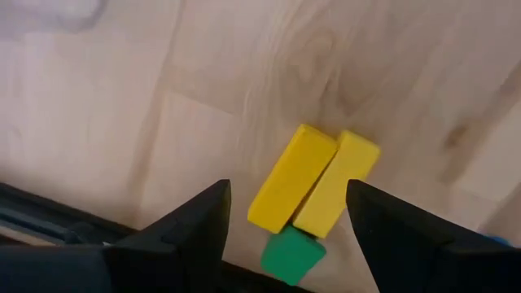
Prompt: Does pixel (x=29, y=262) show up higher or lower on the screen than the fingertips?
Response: lower

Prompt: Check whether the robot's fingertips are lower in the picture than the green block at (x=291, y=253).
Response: no

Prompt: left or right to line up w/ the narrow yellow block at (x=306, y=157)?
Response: right

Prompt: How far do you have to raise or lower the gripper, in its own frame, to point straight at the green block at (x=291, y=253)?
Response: down 70 mm

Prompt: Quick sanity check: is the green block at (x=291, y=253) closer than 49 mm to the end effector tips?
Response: no

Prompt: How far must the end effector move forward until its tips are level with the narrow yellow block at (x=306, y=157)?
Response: 48 mm

